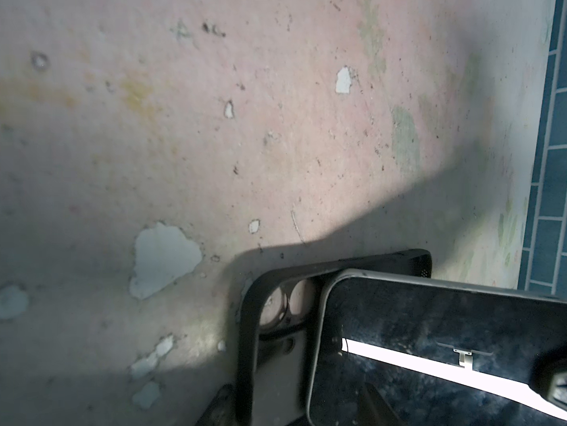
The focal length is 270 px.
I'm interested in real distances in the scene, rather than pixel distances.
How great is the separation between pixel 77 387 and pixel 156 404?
22 millimetres

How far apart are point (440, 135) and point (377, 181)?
3.41 inches

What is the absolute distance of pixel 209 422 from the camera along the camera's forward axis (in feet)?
0.232

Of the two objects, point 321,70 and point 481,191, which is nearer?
point 321,70

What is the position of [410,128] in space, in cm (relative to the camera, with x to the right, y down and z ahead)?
(7.8, -4.7, 16.4)

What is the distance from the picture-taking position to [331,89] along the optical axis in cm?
11.8

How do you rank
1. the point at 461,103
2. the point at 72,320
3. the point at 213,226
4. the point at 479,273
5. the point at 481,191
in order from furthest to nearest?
the point at 479,273 → the point at 481,191 → the point at 461,103 → the point at 213,226 → the point at 72,320

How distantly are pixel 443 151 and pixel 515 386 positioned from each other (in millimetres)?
148

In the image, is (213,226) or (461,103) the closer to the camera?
(213,226)

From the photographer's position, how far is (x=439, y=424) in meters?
0.109

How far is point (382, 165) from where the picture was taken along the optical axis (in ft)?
0.483

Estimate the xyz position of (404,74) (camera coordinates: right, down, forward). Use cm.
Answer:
(6.9, -7.2, 15.6)

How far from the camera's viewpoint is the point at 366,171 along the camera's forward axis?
13.7 cm

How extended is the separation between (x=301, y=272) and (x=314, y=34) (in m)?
0.086

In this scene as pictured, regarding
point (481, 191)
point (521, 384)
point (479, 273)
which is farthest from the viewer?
point (479, 273)

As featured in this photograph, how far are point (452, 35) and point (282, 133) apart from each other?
173mm

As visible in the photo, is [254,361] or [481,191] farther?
[481,191]

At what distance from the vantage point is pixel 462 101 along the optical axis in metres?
0.216

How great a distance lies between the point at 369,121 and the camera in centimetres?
13.7

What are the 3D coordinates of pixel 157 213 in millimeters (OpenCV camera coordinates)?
(-34, 1, 76)

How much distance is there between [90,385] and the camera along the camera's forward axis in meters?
0.066

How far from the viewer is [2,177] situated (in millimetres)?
58

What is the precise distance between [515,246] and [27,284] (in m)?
0.590
